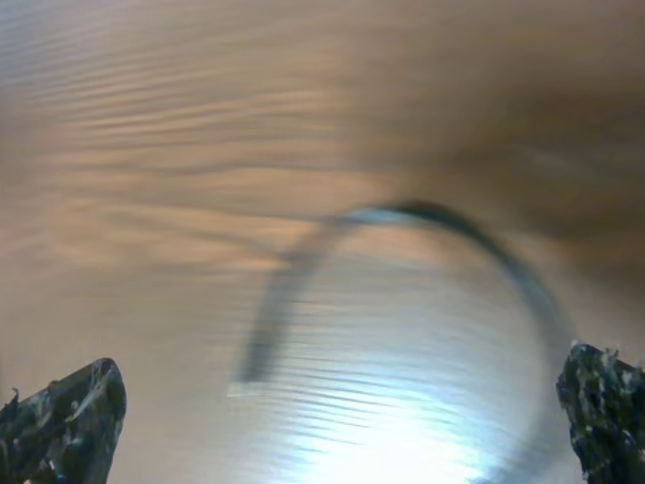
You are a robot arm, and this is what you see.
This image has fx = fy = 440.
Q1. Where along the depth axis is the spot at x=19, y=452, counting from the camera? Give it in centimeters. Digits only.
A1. 6.7

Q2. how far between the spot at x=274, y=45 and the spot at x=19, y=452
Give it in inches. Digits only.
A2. 8.1

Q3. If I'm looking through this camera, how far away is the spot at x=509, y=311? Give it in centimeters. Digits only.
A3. 16.8

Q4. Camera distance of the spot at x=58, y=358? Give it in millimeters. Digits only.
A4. 271

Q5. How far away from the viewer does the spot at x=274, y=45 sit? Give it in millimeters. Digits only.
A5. 222

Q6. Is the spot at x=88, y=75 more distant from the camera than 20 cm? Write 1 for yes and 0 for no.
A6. 1

